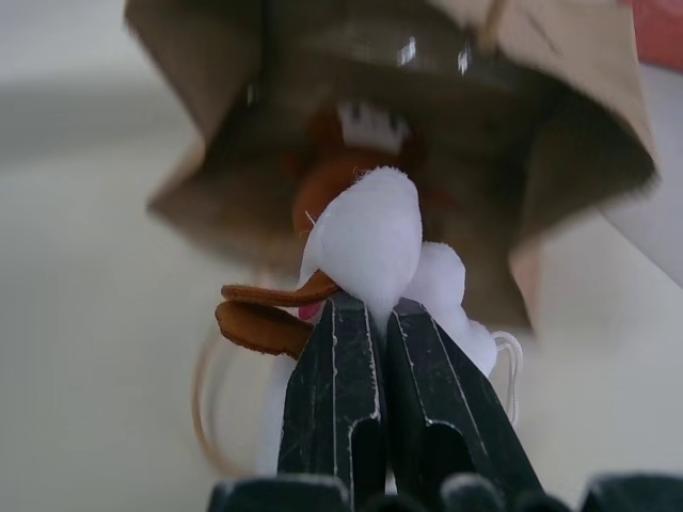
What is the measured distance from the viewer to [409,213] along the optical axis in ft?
0.336

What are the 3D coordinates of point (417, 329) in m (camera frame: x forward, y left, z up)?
(0.073, -0.014, -0.013)

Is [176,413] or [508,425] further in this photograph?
[176,413]

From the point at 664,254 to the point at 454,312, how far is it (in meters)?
0.254

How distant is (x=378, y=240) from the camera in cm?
9.3

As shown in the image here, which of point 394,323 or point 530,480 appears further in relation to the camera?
point 394,323

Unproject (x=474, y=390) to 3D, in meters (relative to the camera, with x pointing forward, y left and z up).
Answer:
(0.062, -0.020, -0.020)

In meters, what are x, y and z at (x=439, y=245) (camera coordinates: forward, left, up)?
(0.117, -0.028, 0.003)

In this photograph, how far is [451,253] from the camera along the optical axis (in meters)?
0.117

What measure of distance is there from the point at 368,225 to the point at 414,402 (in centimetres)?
4.5

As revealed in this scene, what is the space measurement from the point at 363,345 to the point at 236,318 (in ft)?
0.138

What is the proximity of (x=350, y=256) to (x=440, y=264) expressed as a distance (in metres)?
0.031

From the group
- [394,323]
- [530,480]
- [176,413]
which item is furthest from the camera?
[176,413]

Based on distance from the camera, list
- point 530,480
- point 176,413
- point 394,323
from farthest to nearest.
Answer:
point 176,413
point 394,323
point 530,480

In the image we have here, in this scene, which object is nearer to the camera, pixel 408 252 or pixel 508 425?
pixel 508 425

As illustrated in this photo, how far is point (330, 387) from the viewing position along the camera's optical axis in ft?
0.199

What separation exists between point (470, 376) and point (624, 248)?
0.272 meters

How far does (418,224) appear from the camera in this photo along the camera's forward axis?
0.106m

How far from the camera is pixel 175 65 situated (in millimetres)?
169

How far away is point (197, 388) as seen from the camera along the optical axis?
19.1 centimetres

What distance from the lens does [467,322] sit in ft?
0.376

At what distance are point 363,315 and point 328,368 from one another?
1.6 centimetres

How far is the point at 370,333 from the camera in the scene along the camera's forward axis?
0.072 meters
